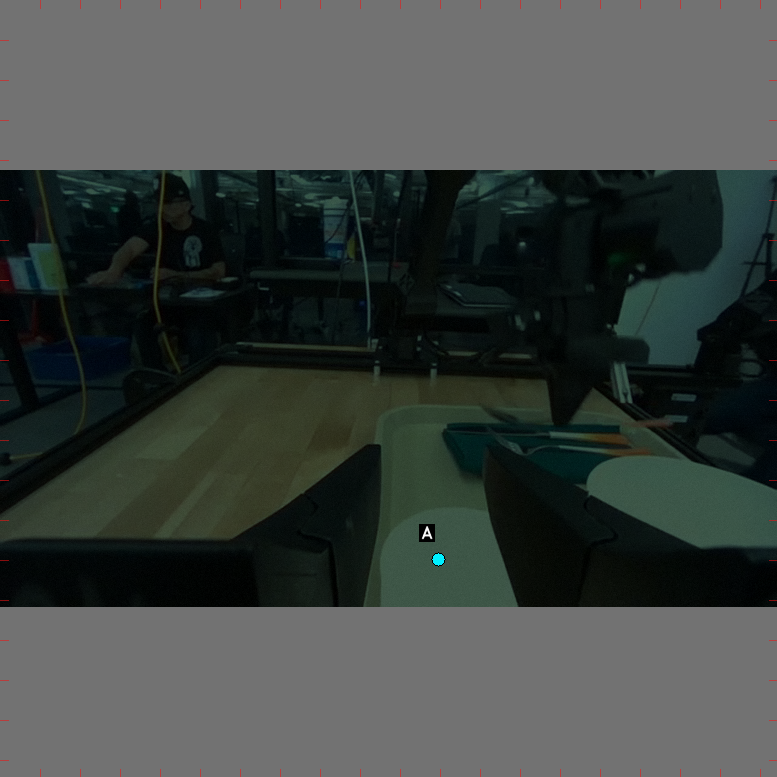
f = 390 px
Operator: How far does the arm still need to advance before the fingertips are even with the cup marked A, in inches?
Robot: 2.6
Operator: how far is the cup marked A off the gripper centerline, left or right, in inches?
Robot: right: 0.6
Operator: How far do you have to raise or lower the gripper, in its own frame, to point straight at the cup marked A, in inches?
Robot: down: 3.8
